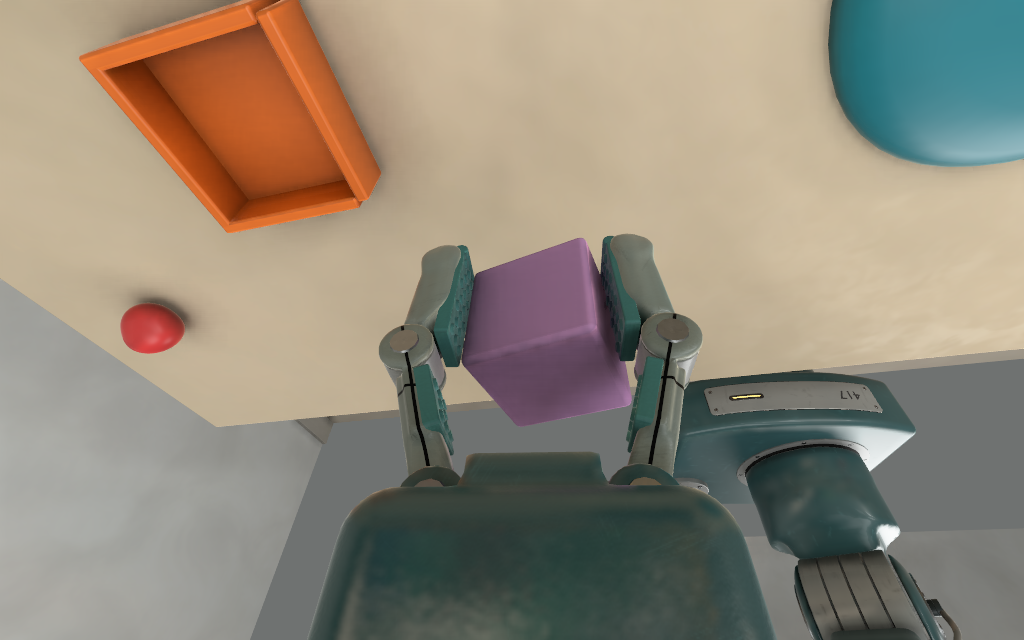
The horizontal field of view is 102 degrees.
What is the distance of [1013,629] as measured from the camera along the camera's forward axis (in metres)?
2.683

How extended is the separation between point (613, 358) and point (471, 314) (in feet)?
0.131

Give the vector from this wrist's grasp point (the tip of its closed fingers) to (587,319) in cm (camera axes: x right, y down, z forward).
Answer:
(1.1, 1.1, -2.3)

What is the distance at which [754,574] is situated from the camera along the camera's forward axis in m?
0.052

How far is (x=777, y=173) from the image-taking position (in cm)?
27.0

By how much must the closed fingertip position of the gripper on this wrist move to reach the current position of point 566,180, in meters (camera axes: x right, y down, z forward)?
(0.029, -0.082, 0.159)

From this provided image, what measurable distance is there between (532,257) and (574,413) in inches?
1.83

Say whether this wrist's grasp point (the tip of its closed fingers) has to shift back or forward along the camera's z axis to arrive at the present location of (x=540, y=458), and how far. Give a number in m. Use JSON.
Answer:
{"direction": "back", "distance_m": 0.054}

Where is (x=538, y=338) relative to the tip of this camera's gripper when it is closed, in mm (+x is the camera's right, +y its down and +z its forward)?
(-1, 15, -20)

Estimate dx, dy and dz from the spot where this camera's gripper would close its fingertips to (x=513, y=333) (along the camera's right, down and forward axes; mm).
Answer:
(-6, 14, -15)

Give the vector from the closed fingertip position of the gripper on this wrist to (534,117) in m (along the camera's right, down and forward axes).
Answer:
(0.007, -0.110, 0.131)

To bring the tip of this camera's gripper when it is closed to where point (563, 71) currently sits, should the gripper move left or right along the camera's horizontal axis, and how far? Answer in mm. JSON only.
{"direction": "right", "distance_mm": 22}

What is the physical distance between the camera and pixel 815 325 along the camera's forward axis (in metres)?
0.370

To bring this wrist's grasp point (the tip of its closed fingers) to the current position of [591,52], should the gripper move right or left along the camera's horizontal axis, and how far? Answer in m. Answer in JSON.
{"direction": "right", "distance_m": 0.036}

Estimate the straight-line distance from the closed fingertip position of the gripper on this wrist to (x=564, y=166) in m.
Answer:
0.178

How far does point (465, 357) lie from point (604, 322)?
3.7 centimetres

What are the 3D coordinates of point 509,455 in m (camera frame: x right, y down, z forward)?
(0.000, 0.022, 0.067)

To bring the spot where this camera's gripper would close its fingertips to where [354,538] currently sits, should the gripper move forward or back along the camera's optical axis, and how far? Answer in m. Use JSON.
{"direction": "back", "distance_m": 0.063}

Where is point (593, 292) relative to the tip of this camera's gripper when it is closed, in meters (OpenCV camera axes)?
(0.013, 0.004, -0.015)

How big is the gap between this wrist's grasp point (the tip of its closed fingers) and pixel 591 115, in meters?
0.174
